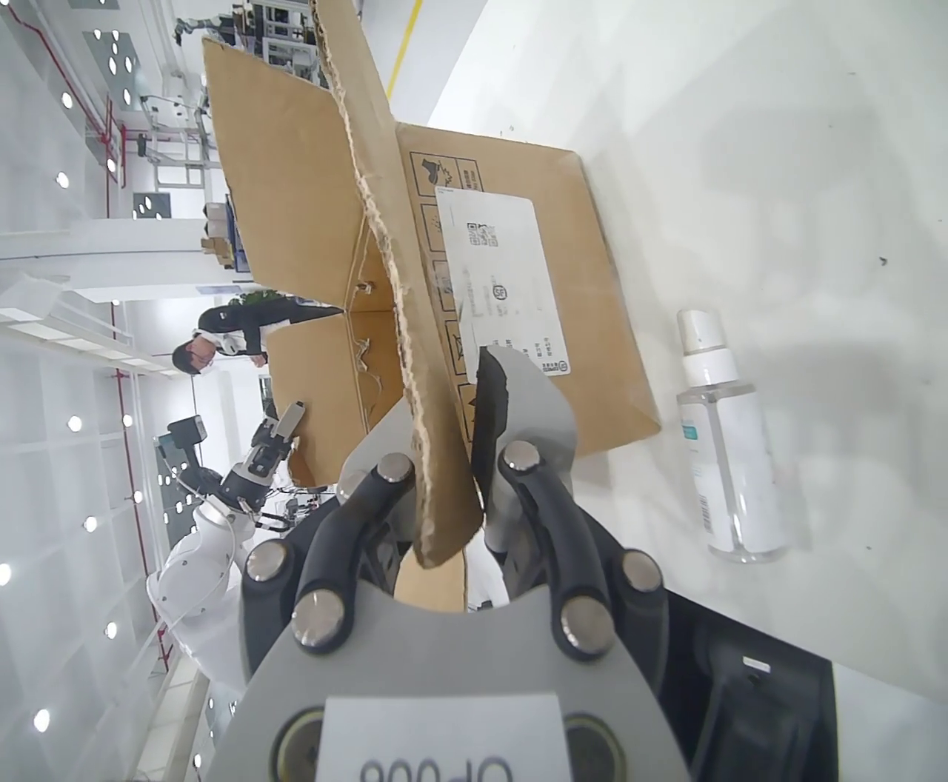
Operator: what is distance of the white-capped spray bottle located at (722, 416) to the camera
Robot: About 0.183 m.
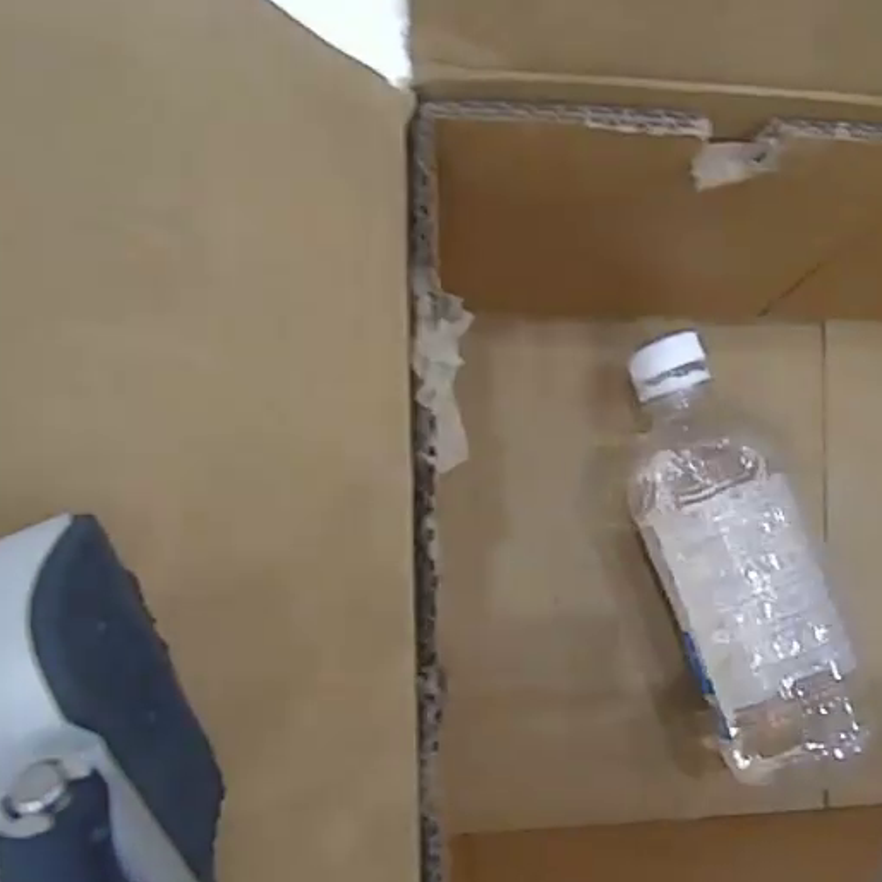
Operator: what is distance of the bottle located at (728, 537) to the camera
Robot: About 0.329 m.
